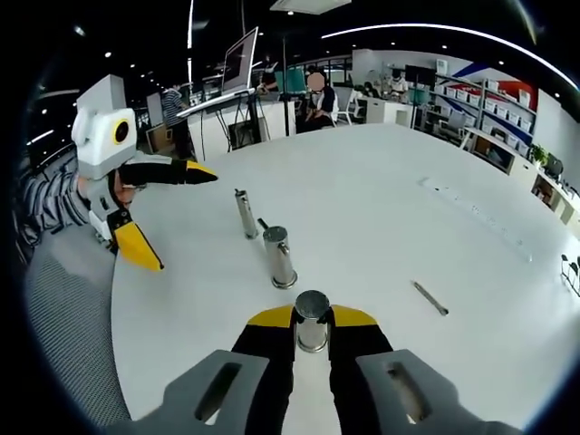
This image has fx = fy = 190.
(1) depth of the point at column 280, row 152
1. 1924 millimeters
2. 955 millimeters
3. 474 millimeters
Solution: 3. 474 millimeters
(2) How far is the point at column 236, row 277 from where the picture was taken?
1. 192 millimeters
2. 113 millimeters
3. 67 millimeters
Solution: 1. 192 millimeters
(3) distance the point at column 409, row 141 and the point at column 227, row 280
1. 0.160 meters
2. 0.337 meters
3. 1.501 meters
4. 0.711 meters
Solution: 4. 0.711 meters
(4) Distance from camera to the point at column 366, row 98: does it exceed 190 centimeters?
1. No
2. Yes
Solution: 2. Yes
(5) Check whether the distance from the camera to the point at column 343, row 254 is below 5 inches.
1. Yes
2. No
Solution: 2. No
